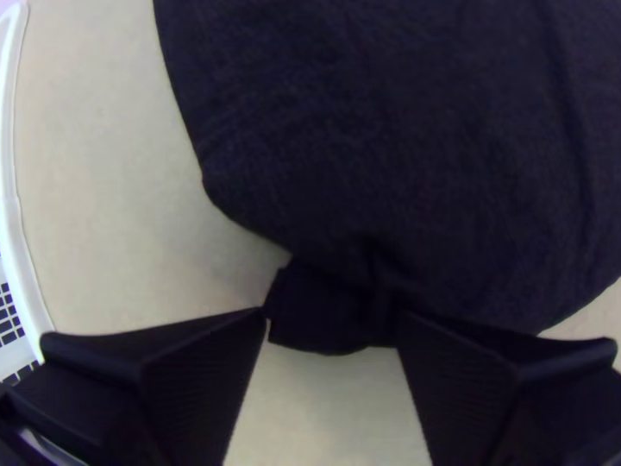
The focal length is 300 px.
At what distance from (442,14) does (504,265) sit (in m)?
0.120

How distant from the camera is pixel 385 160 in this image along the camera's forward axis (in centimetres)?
10.7

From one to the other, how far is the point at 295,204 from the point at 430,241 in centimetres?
5.4

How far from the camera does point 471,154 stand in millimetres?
107

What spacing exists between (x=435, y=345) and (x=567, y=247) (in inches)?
4.06

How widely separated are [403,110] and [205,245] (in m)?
0.097

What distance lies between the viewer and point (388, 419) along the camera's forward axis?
126 mm

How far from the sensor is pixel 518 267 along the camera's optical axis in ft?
0.363

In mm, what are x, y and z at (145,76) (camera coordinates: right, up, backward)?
(-81, 76, -114)

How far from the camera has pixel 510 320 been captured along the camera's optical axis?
0.112m

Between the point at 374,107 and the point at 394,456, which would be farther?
the point at 394,456

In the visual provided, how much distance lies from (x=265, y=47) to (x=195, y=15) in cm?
4.5

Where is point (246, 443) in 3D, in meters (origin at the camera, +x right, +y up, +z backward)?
(-0.037, -0.114, -0.130)

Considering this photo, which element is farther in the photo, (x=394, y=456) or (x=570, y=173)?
(x=394, y=456)

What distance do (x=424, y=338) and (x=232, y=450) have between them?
131 mm

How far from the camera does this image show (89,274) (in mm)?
124

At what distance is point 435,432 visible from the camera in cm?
6.8

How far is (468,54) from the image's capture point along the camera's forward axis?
0.101m

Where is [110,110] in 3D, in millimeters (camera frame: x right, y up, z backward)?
(-101, 61, -116)

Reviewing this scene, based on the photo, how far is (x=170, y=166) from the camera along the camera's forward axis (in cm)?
11.7
